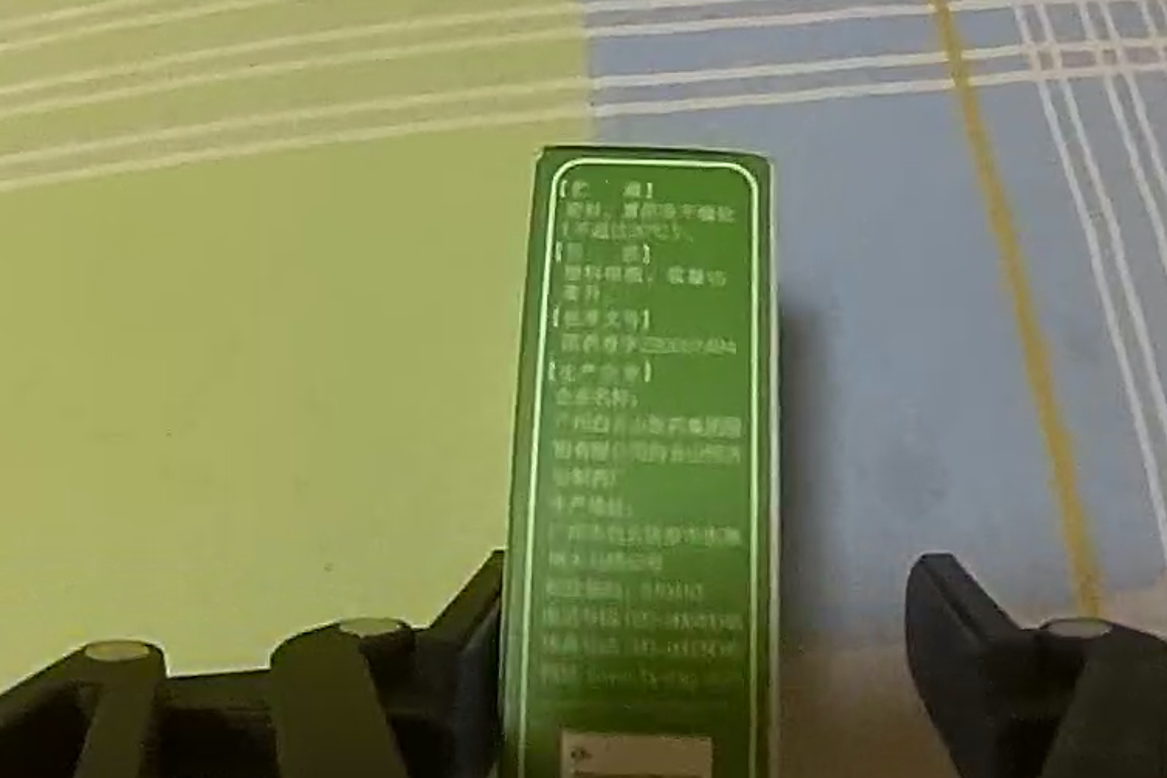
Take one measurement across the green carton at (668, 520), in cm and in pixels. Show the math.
Real size: about 2.9 cm
Edge pixels: (510, 515), (776, 525)
Apparent size = sqrt((776 - 510)^2 + (525 - 515)^2) = 266 px
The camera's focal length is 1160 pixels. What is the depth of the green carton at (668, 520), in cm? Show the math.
Depth = focal length * real size / apparent size = 1160 * 2.9 / 266 = 12.6 cm
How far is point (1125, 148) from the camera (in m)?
0.213
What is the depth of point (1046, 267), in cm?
20.3
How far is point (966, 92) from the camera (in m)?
0.214
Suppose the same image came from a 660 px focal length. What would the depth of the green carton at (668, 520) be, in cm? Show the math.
Depth = focal length * real size / apparent size = 660 * 2.9 / 266 = 7.2 cm
